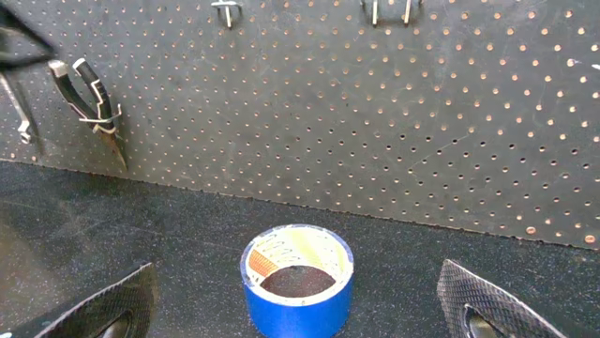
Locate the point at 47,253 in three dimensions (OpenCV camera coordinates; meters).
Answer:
(-0.279, 0.091, 0.339)

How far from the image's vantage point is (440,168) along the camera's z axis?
13.06 inches

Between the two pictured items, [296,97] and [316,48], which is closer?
[316,48]

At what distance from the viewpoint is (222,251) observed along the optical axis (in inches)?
13.25

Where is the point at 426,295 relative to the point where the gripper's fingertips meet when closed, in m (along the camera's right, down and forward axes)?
(0.117, 0.082, 0.181)

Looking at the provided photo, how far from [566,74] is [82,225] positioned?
539 mm

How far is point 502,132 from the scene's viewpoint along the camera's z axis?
30.0cm

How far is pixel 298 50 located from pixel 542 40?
0.220 metres

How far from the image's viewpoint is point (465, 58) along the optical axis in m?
0.284

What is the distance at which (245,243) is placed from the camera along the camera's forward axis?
1.134 feet

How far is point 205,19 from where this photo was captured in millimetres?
343

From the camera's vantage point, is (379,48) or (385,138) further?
(385,138)

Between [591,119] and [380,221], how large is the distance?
219 millimetres

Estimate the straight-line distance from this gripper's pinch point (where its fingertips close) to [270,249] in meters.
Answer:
0.190

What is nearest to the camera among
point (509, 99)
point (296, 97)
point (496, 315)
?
point (496, 315)

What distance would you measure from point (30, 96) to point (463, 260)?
0.635 metres

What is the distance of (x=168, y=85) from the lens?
1.289ft

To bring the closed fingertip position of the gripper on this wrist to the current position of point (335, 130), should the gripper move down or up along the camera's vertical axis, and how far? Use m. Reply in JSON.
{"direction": "up", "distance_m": 0.077}

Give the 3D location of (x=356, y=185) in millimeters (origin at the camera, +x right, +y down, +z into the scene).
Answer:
(70, 16, 370)

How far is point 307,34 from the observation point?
0.317 meters

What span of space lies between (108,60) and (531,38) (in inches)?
18.71

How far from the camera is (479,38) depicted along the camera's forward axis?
0.275m

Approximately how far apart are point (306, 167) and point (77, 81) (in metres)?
0.349

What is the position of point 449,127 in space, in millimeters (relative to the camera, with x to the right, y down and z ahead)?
(154, -46, 312)

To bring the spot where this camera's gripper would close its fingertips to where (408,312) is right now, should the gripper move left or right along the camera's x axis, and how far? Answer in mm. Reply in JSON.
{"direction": "right", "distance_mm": 95}

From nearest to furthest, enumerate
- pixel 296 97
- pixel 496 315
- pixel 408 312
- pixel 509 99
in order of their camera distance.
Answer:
pixel 496 315 → pixel 408 312 → pixel 509 99 → pixel 296 97

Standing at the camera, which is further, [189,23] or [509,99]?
[189,23]
